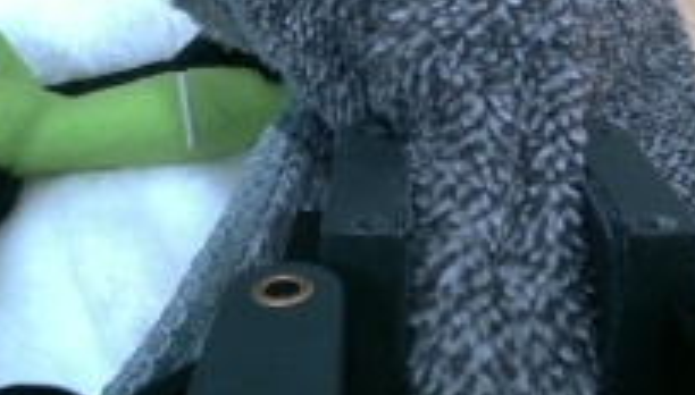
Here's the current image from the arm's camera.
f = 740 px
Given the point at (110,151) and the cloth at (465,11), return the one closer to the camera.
The cloth at (465,11).
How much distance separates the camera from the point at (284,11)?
About 9.4 centimetres.
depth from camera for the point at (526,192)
About 8.4 centimetres.
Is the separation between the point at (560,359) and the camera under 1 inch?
Nope.
